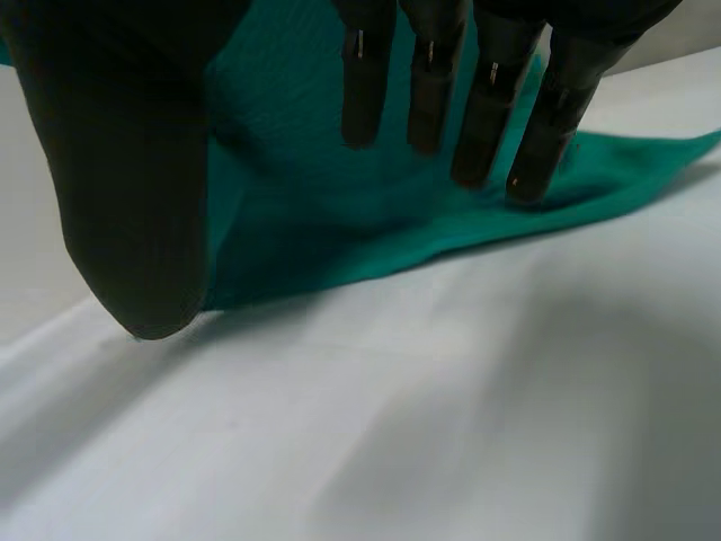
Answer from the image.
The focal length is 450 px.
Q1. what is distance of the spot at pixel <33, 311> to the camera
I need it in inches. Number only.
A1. 20

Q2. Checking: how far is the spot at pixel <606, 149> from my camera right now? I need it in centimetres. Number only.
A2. 30

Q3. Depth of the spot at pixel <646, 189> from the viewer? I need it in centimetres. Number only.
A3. 24

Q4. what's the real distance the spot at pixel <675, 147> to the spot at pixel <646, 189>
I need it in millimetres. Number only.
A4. 55

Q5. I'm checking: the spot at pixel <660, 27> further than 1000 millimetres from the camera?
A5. no

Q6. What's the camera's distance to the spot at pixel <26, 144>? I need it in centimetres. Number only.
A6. 48

